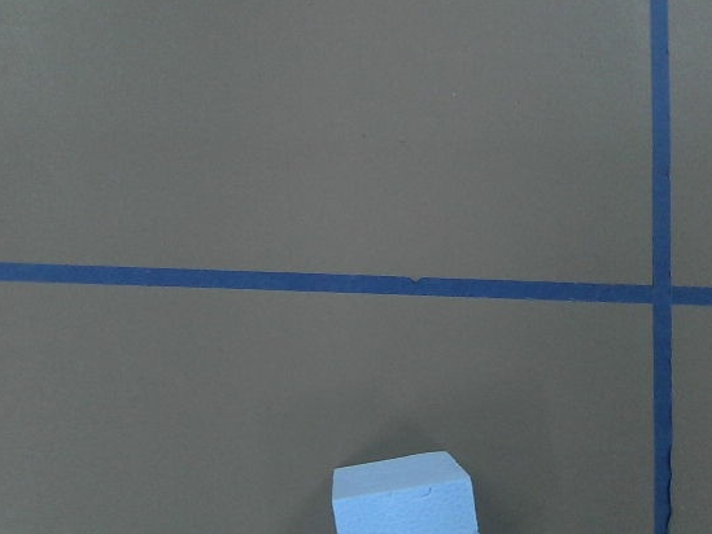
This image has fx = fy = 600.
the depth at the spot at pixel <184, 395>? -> Roughly 32.3 centimeters.
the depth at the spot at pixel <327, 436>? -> Roughly 32.2 centimeters.
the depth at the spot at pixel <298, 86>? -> Roughly 33.9 centimeters.
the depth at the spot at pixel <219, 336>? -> Roughly 32.6 centimeters.
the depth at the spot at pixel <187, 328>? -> Roughly 32.6 centimeters.
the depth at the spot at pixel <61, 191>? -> Roughly 33.1 centimeters.
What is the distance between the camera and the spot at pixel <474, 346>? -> Roughly 32.7 centimeters.
